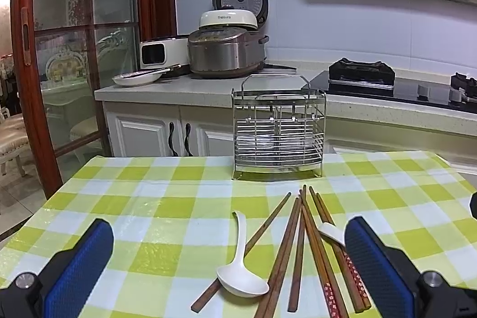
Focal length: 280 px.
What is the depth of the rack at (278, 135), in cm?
46.9
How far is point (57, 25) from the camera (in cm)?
91.2
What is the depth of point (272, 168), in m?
0.46
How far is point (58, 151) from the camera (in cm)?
101.9
